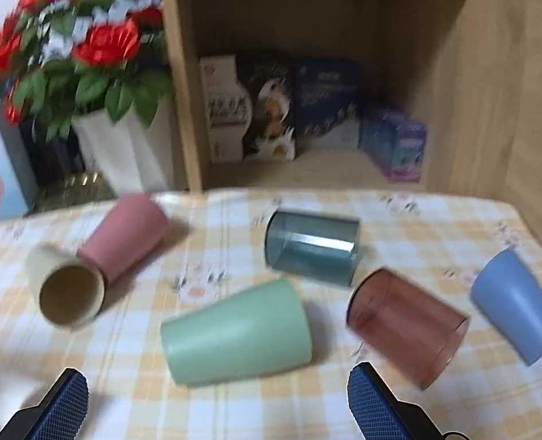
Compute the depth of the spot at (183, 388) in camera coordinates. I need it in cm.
I'd estimate 25.1 cm.
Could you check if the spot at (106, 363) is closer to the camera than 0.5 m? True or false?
True.
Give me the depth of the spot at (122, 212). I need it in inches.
14.8 in or so.
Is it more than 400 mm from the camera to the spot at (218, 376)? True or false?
False.
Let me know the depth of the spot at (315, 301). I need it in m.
0.342 m, roughly.
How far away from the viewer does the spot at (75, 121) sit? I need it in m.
Close to 0.436 m.
